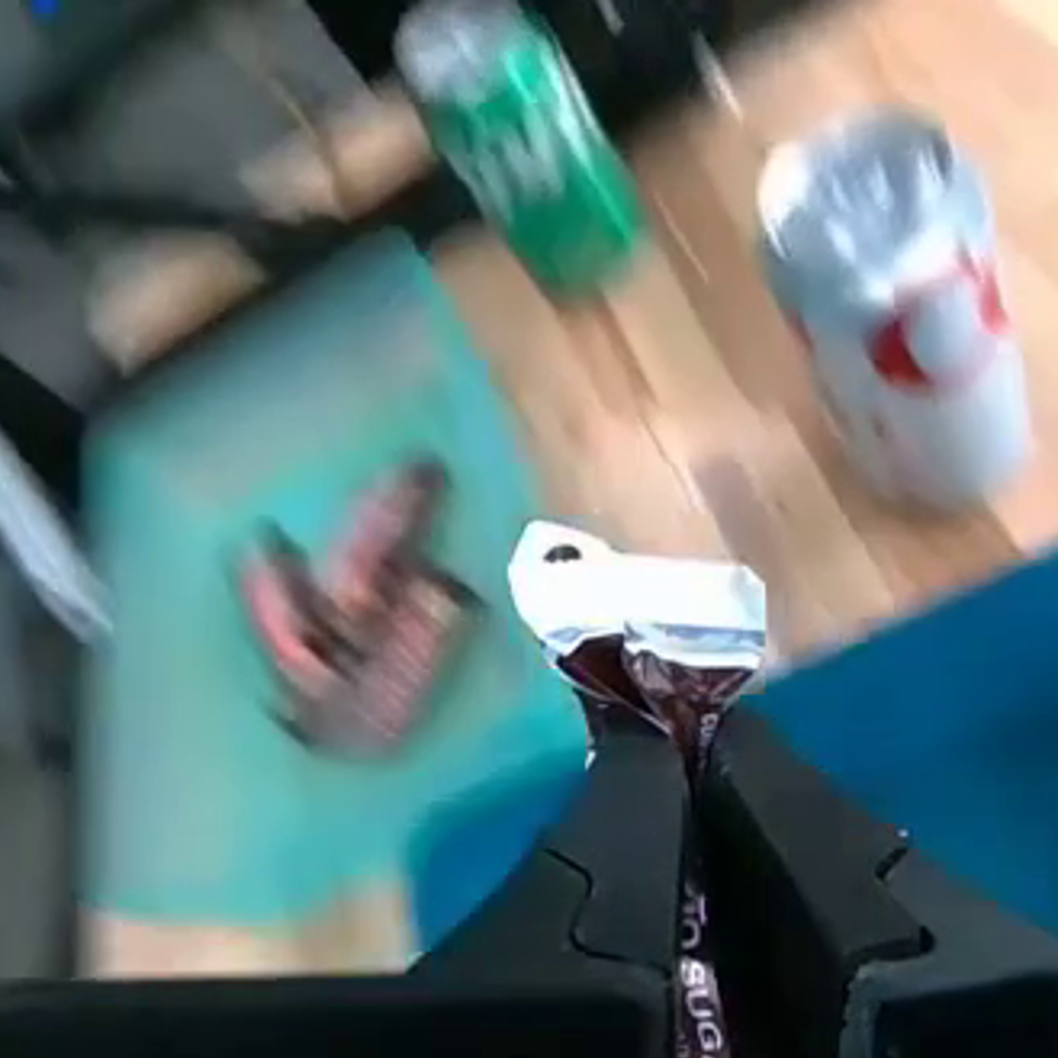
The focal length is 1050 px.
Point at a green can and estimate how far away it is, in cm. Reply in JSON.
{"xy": [516, 133], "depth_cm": 41.9}
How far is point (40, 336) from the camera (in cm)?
59.9
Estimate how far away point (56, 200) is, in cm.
49.8
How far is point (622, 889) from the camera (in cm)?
6.8
